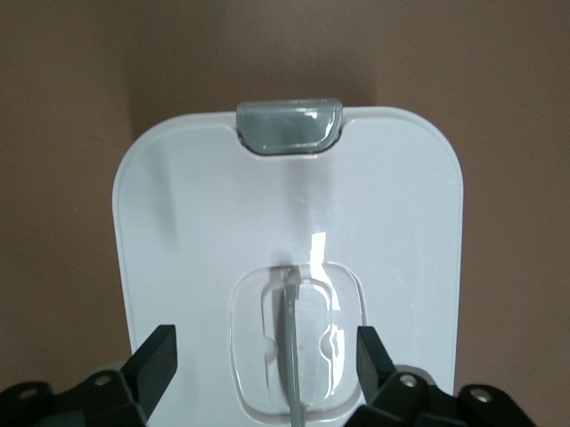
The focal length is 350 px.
- the surface at (520, 190) depth (from camera): 0.395 m.
- d(the surface at (109, 104), the surface at (414, 252)): 0.323 m.
- the surface at (478, 25) range from camera: 0.357 m.
- farther-by the surface at (109, 104) vs the surface at (414, 252): 0.111 m.
- straight-line distance the surface at (88, 221) to the surface at (230, 378): 0.239 m.
- camera-to-surface at (74, 355) distance: 0.398 m.
